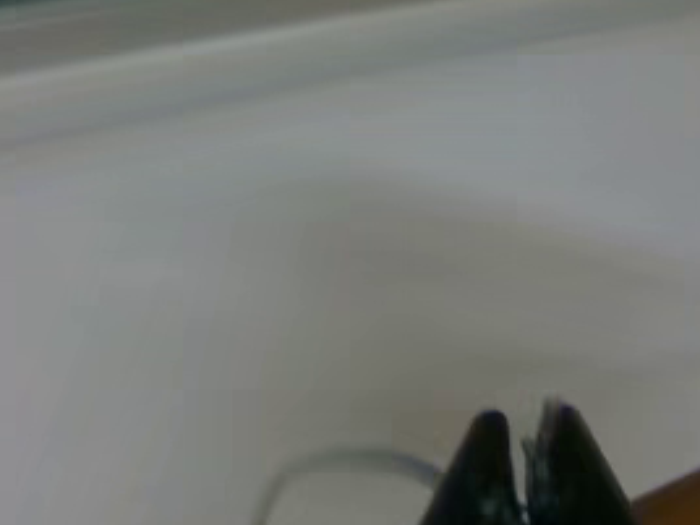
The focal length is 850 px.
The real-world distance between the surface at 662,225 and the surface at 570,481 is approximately 36 centimetres.
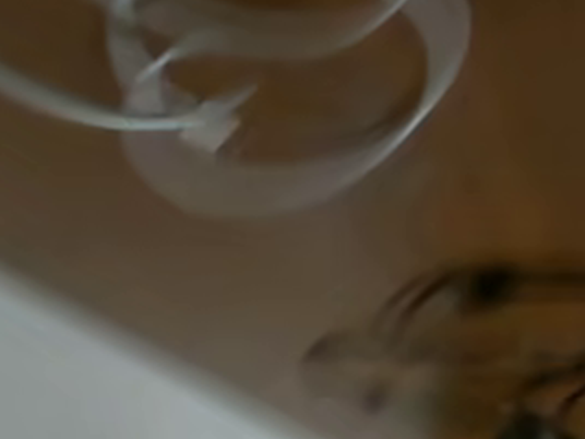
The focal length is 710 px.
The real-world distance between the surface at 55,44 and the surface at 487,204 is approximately 19 centimetres.
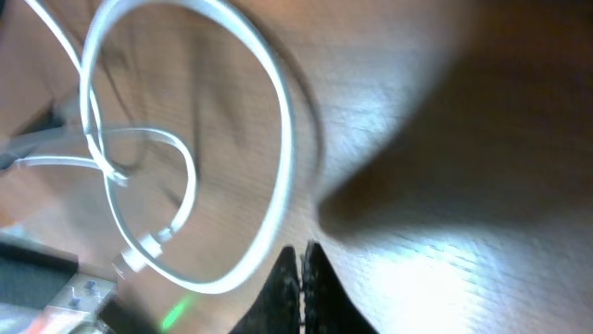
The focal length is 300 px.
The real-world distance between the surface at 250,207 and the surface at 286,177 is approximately 3 centimetres.
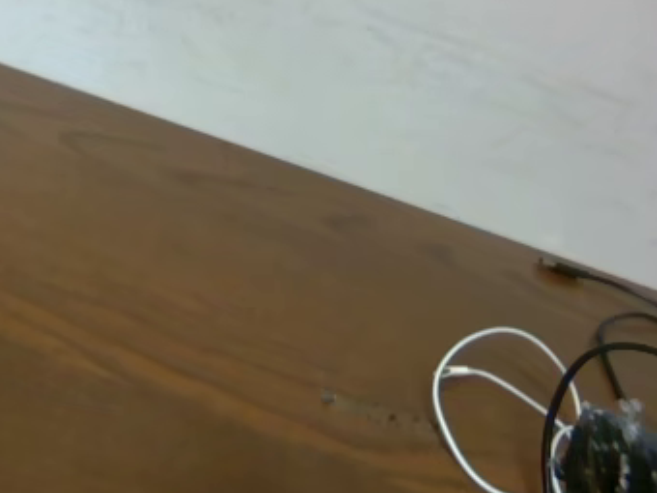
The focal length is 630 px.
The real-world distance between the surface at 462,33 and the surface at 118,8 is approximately 31 centimetres.
